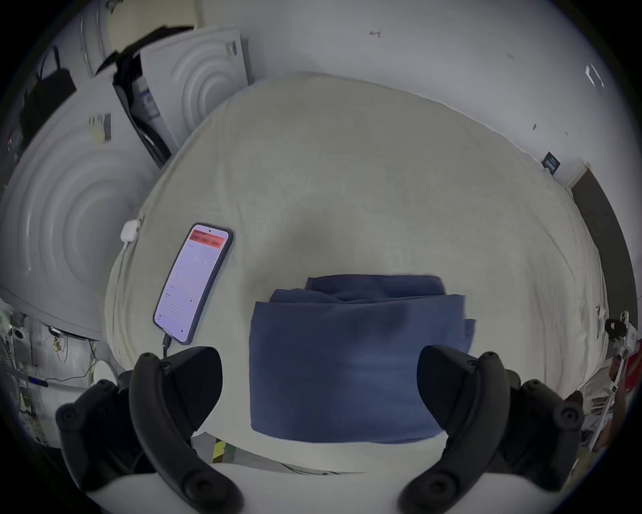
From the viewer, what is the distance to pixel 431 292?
0.705ft

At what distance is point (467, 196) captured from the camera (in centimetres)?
27.1

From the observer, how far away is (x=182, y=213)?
260 mm

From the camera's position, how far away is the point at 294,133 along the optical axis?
320 mm

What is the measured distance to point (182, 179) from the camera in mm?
289

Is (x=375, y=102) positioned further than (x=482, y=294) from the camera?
Yes

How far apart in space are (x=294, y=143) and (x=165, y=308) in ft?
1.137

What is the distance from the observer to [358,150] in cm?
30.0

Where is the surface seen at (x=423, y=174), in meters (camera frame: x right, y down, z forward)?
(0.180, -0.146, 0.283)

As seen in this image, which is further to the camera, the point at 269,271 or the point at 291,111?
the point at 291,111

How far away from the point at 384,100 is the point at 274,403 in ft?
2.224

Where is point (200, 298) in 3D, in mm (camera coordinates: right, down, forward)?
(-155, 53, 209)

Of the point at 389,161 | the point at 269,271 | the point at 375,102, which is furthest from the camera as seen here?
the point at 375,102

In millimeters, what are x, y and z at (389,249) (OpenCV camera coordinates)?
(89, -11, 238)

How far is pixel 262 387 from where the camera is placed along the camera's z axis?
0.572 ft

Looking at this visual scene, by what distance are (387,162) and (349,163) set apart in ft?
0.223

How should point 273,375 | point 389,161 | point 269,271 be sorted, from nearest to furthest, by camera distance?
1. point 273,375
2. point 269,271
3. point 389,161

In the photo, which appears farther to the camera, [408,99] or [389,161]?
[408,99]

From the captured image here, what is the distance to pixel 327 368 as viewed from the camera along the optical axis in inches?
7.04

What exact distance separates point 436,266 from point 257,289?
0.236m

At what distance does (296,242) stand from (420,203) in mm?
198

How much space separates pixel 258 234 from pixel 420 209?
239 millimetres

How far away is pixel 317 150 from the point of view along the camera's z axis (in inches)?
11.81
